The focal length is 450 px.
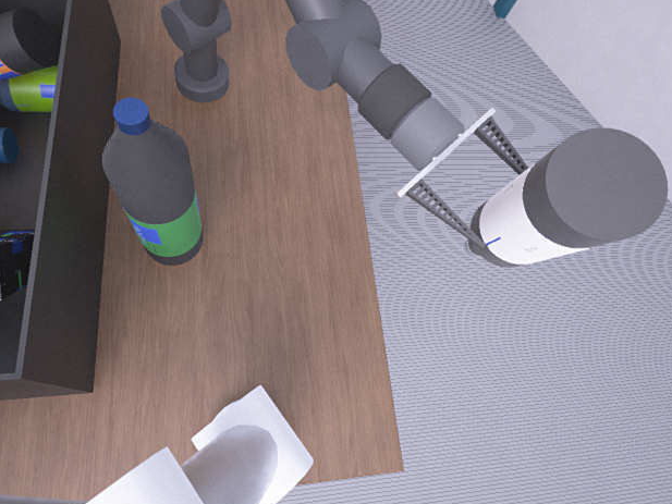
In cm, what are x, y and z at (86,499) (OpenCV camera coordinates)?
(-30.5, 30.2, 54.9)

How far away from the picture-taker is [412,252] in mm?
1772

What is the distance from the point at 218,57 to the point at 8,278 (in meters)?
0.491

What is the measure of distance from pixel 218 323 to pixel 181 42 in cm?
42.1

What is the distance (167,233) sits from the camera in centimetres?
55.5

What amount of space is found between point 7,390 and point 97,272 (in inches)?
7.67

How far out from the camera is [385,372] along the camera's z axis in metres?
0.679

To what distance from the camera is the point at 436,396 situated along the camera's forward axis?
159.9 centimetres

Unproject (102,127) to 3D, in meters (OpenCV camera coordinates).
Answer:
(-0.350, -0.186, 0.657)

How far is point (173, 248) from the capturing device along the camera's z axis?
60.6 cm

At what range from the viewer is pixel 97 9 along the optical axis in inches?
25.21

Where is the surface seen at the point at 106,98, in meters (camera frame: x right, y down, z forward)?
(-0.356, -0.238, 0.679)

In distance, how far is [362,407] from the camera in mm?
655

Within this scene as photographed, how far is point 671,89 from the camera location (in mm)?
1900

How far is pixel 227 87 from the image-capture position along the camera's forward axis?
2.557 ft
